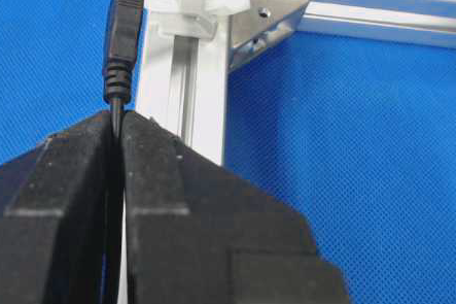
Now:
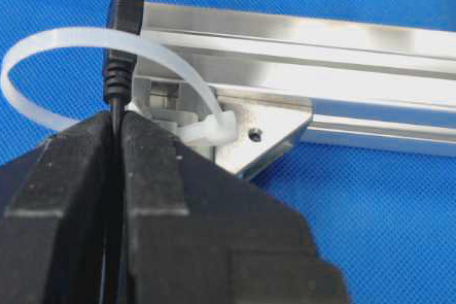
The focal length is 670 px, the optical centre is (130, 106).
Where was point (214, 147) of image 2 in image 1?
[231, 16]
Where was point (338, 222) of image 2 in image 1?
[329, 93]
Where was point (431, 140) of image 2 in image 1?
[408, 29]
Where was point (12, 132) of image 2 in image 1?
[61, 21]
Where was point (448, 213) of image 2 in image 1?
[421, 89]
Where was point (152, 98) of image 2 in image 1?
out of view
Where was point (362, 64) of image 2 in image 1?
out of view
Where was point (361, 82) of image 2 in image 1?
out of view
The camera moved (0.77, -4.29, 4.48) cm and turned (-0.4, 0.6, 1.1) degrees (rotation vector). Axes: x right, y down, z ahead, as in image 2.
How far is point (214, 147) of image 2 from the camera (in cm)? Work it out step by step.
In image 1: (231, 16)
Lens distortion: small
Corrected for the turn = (231, 16) rotated by (0.4, -0.6, -1.1) degrees = (222, 10)
Shift in y = 10 − 147 = -137 px
Pixels from centre = 10 − 106 = -96 px
Depth = (focal length × move down − pixels from centre × move ahead) ÷ shift = (670 × (-4.29) − (-96) × 4.48) ÷ (-137) = (-2874.3 − (-430.08)) ÷ (-137) = -2444.22 ÷ (-137) = 17.8 cm
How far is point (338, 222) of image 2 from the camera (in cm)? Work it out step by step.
In image 1: (329, 93)
Lens distortion: small
Corrected for the turn = (329, 93) rotated by (0.4, -0.6, -1.1) degrees = (321, 85)
Shift in y = 85 − 222 = -137 px
Pixels from centre = 85 − 106 = -21 px
Depth = (focal length × move down − pixels from centre × move ahead) ÷ shift = (670 × (-4.29) − (-21) × 4.48) ÷ (-137) = (-2874.3 − (-94.08)) ÷ (-137) = -2780.22 ÷ (-137) = 20.3 cm
